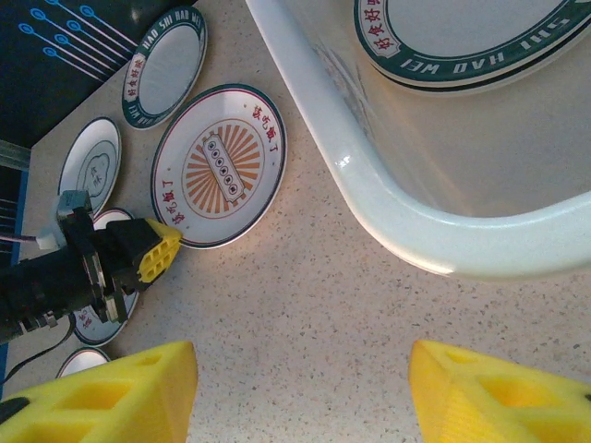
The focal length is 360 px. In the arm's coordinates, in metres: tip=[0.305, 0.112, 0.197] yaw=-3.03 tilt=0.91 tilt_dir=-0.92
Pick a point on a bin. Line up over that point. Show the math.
Bin: pixel (369, 185)
Going straight down, the gripper lands at: (455, 341)
Error right in the image ≈ 0.019 m (measured in the arm's xy plane; from this camera angle, the point appears left of the landing spot)
Error up in the image ≈ 0.046 m
Image right, in the arm's axes = (cos(yaw), sin(yaw)) = (cos(-3.03), sin(-3.03)) = (-0.994, -0.111)
Image up, in the arm's axes = (-sin(yaw), cos(yaw)) = (0.111, -0.994)
Move = error right × image right + error up × image up = 0.019 × (-0.994, -0.111) + 0.046 × (0.111, -0.994) = (-0.014, -0.048) m
New position = tip + move = (0.305, 0.112) + (-0.014, -0.048) = (0.291, 0.064) m
Distance to move = √((-0.014)² + (-0.048)²) = 0.050 m
Lined up already (within 0.02 m)? 0.050 ≥ 0.02, so no
